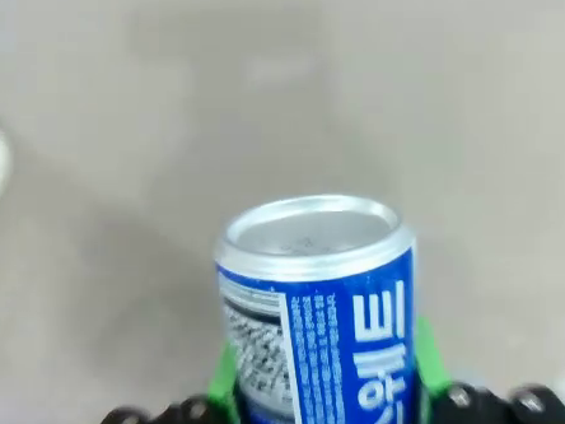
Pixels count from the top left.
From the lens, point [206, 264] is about 0.207 metres away.
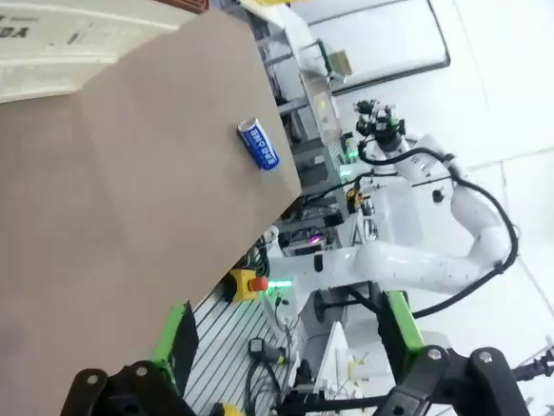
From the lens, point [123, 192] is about 0.419 metres away.
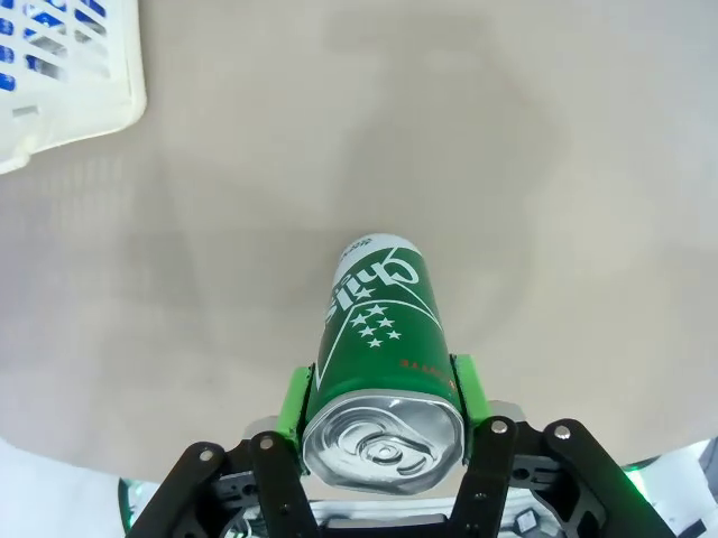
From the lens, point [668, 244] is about 0.220 metres away.
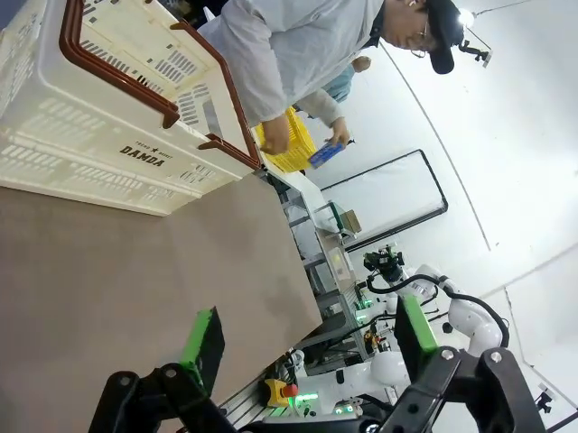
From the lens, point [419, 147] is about 4.215 metres away.
